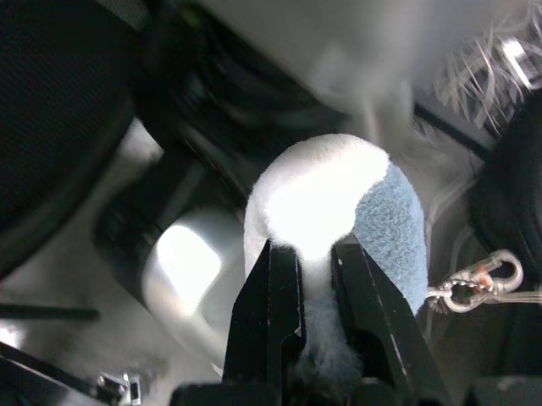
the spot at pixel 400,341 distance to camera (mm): 63
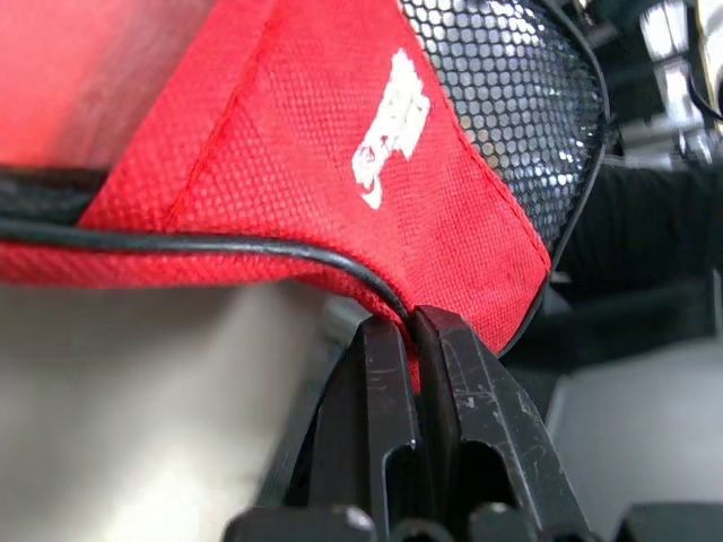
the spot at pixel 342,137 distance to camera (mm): 96
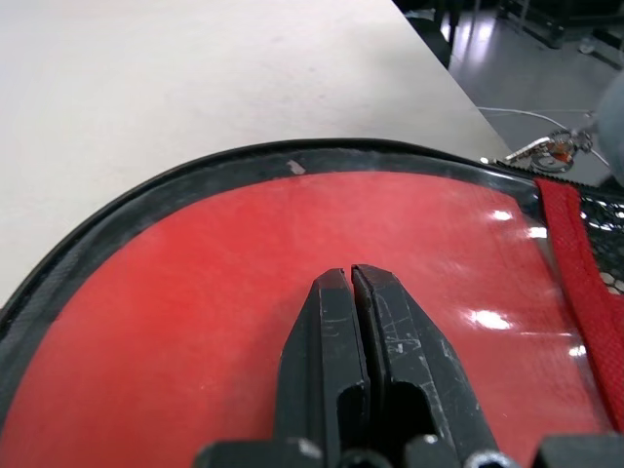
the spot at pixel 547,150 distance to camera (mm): 165
